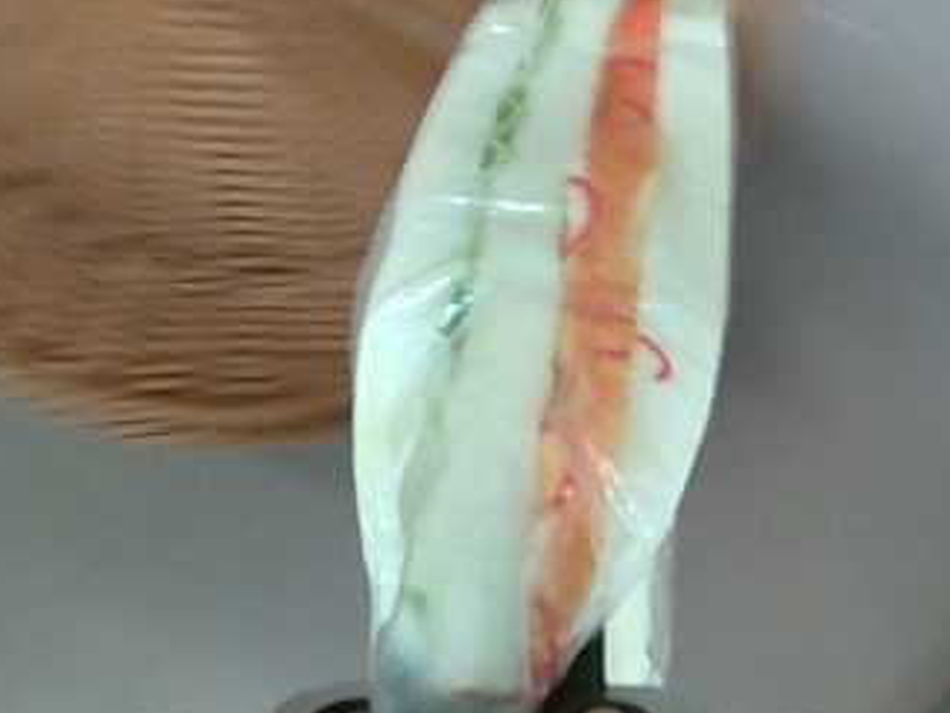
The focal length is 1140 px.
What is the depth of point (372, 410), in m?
0.136
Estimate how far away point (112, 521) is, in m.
0.385
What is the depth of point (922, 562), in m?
0.346
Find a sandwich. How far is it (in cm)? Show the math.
Pixel: (551, 363)
Edge pixels: (356, 441), (686, 482)
Apparent size = √((686 - 356)² + (482 - 441)²) = 333 px
Real size ≈ 3.9 cm
Distance from the camera = focal length · real size / apparent size = 1140 · 3.9 / 333 = 13.4 cm
